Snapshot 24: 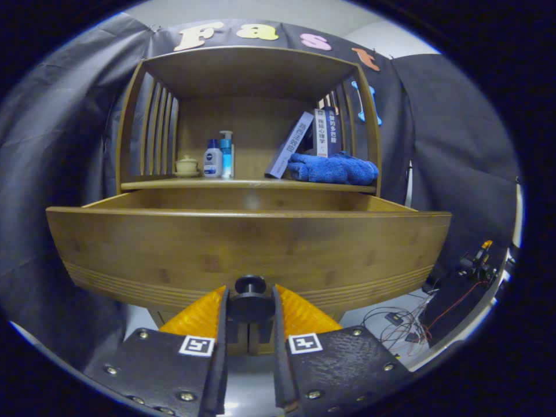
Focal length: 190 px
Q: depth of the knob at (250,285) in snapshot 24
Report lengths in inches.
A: ~5.3 inches
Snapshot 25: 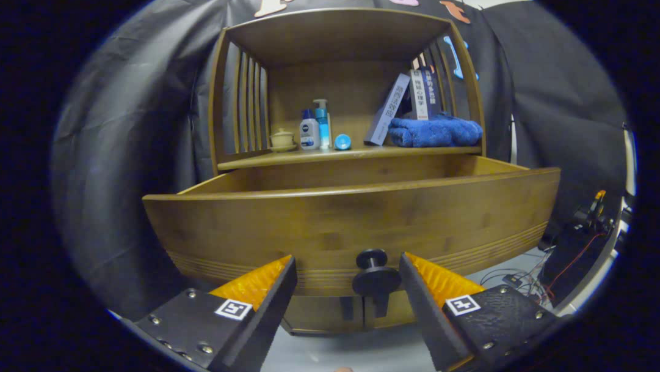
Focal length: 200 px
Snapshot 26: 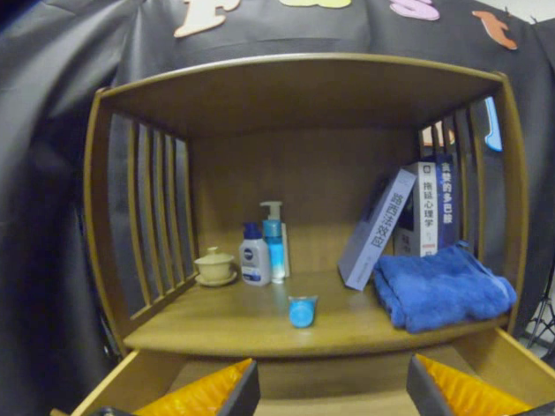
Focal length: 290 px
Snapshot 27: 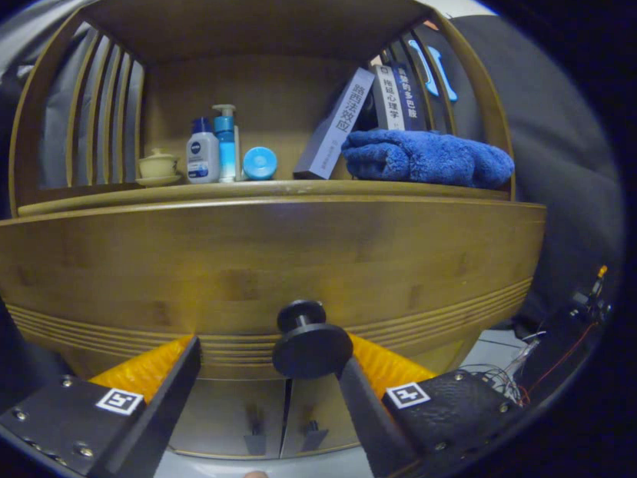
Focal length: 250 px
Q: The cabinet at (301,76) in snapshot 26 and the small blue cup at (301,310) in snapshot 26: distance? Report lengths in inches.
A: ~13.7 inches
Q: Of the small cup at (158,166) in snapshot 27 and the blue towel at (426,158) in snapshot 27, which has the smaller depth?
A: the blue towel
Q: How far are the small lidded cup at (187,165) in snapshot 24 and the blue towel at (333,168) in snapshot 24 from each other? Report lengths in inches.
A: ~16.8 inches
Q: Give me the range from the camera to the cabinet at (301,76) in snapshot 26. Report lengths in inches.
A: ~13.5 inches
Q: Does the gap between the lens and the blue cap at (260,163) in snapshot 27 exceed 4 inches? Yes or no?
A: yes
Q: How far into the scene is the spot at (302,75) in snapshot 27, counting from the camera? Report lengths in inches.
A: ~18.1 inches
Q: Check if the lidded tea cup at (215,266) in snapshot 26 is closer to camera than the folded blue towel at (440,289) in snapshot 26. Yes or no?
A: no
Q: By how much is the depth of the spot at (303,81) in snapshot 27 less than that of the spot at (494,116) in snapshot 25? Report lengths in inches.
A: 8.8 inches
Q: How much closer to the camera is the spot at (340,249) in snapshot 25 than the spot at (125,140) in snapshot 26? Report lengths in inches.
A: 22.0 inches
